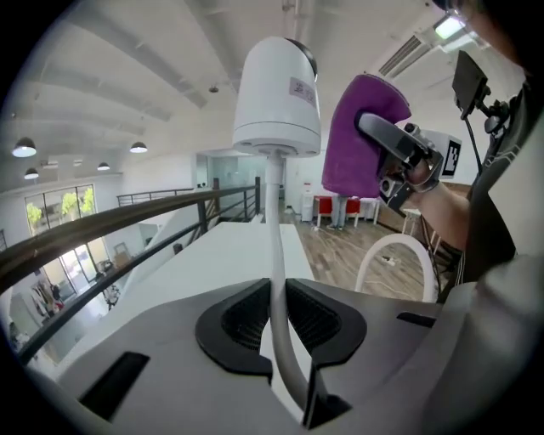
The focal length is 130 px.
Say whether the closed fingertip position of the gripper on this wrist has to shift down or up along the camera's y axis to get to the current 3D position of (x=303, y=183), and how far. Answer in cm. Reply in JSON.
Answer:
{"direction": "up", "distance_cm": 103.4}

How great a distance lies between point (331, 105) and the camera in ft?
9.240

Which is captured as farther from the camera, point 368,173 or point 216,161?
point 216,161

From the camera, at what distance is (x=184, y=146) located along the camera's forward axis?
149.02 inches

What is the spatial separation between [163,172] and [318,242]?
603.6 centimetres

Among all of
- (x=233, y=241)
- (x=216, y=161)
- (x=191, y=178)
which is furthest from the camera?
(x=216, y=161)

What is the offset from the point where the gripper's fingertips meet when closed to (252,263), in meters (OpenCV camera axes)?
(-0.120, 0.164, 0.455)

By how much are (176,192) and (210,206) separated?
6.634 feet

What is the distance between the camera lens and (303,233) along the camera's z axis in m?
2.992

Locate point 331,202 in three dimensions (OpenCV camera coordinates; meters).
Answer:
(1.410, -0.361, 3.167)

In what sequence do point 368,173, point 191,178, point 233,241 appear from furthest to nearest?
1. point 191,178
2. point 233,241
3. point 368,173

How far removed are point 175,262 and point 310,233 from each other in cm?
279.5

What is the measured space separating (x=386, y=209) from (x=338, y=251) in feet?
8.055

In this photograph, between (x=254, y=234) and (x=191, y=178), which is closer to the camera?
(x=254, y=234)

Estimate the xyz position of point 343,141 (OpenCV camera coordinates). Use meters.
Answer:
(0.082, -0.091, 0.133)

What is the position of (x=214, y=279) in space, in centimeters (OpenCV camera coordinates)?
(-24.3, 25.0, 44.7)

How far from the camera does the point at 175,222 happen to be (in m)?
2.372

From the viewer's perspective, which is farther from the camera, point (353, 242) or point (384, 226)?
point (384, 226)

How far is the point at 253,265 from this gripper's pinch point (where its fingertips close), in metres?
0.487

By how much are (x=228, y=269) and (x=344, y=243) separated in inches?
99.00

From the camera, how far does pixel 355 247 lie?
2.241m

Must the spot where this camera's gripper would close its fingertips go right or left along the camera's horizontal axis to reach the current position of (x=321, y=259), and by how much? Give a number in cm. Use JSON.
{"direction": "right", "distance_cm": 72.6}

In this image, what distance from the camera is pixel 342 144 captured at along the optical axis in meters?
0.136

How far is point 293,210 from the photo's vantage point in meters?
5.176

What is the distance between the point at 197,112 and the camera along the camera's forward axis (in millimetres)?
3357

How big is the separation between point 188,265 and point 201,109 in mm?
5311

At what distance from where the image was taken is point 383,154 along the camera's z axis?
0.441ft
